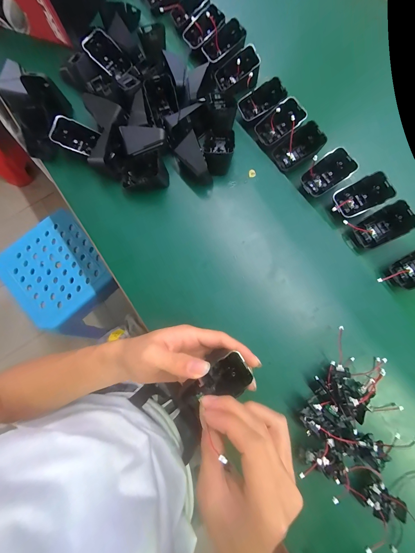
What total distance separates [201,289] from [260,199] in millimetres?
163

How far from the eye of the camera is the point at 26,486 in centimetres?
20.9

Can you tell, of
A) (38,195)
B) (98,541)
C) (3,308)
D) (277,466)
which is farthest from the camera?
(38,195)

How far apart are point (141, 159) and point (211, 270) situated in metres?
0.195

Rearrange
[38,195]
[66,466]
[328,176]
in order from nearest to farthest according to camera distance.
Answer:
[66,466] < [328,176] < [38,195]

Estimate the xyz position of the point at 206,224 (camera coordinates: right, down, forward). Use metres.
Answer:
(-0.002, -0.080, 0.349)

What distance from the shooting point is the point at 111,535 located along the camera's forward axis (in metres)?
0.214

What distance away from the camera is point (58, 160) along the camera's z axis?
1.190 ft

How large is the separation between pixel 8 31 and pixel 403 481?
941 mm

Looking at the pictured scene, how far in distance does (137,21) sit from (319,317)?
581 millimetres

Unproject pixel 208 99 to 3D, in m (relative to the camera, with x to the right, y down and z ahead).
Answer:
(0.002, -0.286, 0.365)

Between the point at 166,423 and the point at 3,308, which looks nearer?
the point at 166,423

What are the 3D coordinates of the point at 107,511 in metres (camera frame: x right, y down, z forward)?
(-0.102, 0.238, 0.229)

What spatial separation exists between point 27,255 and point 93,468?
2.028ft

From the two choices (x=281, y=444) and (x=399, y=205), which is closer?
(x=281, y=444)

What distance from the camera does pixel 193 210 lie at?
1.154 ft

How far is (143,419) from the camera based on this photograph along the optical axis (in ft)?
1.130

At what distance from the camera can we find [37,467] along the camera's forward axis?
22.7 cm

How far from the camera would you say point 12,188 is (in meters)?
1.171

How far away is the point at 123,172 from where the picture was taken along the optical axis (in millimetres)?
349

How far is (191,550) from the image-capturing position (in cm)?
30.9

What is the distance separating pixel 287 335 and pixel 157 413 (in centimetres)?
24.9

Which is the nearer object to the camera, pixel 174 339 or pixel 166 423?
pixel 174 339
